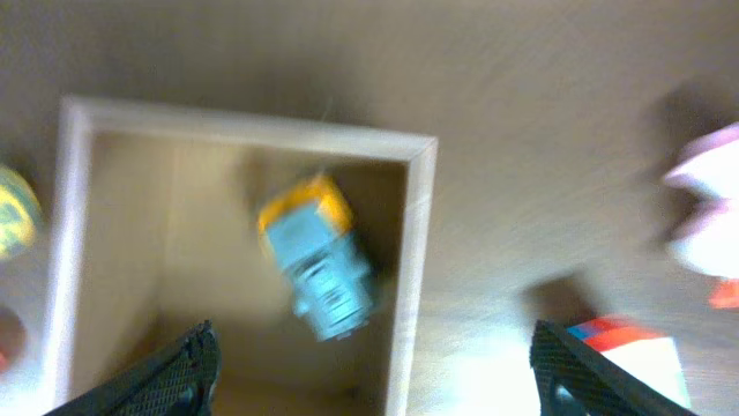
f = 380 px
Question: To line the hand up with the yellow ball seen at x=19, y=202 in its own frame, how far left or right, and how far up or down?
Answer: left 24.6 centimetres, down 3.5 centimetres

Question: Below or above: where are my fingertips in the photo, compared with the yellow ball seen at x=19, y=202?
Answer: below

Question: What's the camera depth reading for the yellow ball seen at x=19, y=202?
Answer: 26.2 centimetres

